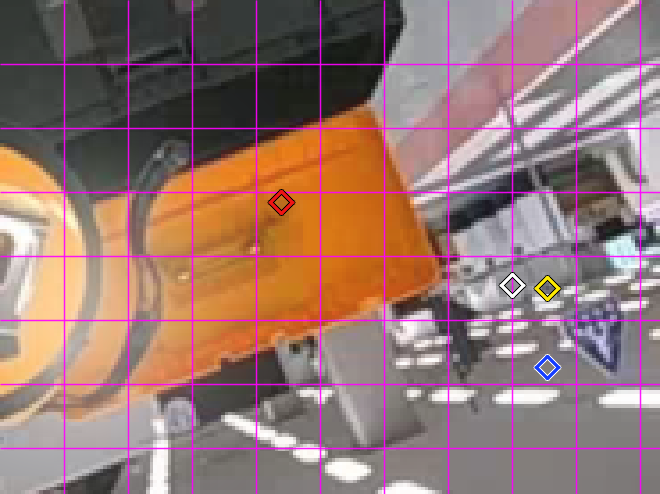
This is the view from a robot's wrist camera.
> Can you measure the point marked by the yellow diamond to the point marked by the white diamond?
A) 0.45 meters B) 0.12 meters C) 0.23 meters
A) 0.45 meters
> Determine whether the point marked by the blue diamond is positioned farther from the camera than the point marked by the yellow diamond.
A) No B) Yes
A) No
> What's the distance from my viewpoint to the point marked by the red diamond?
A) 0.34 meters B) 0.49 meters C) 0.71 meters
C) 0.71 meters
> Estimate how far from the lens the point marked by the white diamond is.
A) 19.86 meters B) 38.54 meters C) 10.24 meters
C) 10.24 meters
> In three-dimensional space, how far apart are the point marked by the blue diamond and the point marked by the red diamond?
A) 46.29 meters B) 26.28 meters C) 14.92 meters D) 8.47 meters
D) 8.47 meters
